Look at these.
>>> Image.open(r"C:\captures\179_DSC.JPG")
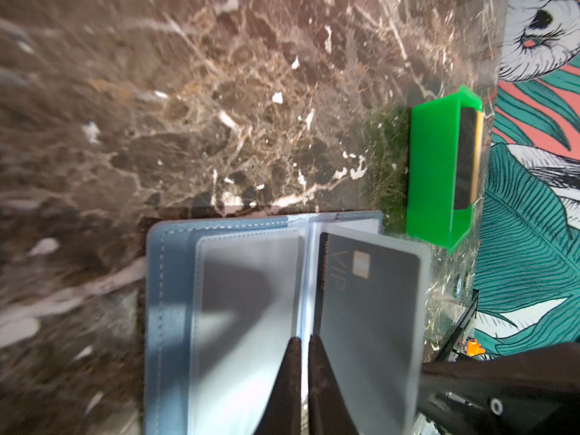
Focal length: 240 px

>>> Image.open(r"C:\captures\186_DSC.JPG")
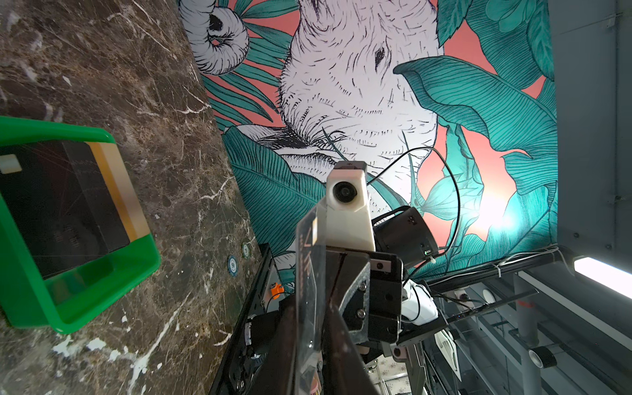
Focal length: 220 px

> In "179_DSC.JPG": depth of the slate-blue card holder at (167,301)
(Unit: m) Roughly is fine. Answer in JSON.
{"estimate_m": 0.09}
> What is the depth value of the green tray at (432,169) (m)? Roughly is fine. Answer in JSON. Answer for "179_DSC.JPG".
{"estimate_m": 0.20}
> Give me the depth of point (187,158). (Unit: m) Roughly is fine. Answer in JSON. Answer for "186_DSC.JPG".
{"estimate_m": 0.40}
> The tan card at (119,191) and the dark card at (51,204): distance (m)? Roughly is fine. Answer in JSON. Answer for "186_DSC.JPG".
{"estimate_m": 0.04}
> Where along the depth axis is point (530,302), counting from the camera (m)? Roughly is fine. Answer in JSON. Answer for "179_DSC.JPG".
{"estimate_m": 0.55}
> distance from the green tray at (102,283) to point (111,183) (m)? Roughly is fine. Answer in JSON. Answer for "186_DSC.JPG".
{"estimate_m": 0.08}
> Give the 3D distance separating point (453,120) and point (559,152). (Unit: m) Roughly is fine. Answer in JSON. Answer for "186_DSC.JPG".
{"estimate_m": 0.34}
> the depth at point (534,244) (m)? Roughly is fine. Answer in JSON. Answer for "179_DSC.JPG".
{"estimate_m": 0.54}
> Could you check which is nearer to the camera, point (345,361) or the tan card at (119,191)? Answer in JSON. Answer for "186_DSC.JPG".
{"estimate": "point (345,361)"}
